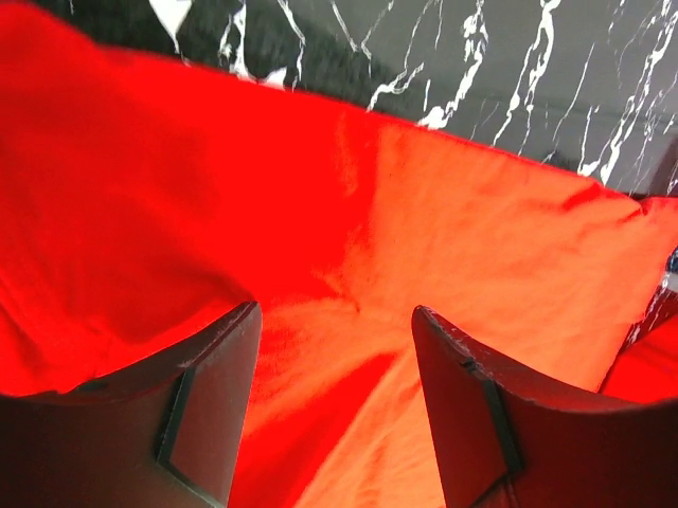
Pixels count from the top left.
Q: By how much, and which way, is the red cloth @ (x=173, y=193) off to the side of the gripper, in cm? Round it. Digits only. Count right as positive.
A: -5
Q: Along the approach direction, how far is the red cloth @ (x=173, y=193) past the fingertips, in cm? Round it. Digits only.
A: 2
